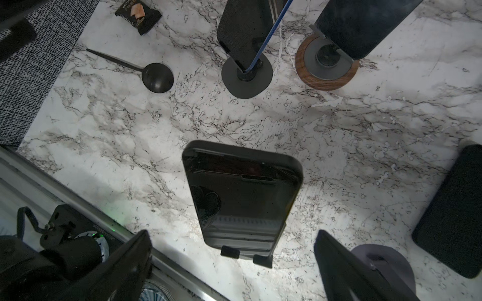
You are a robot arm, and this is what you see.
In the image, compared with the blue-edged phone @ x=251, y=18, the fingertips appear lower.
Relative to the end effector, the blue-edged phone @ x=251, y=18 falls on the right.
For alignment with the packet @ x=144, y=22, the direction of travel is left.
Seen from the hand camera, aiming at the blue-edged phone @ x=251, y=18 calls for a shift up.
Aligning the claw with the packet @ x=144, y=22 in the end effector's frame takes 18 cm left and 14 cm up.
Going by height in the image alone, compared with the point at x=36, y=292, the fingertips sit higher.
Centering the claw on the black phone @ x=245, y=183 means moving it 1 cm right and 2 cm up.
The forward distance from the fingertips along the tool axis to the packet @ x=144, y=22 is 32 cm.
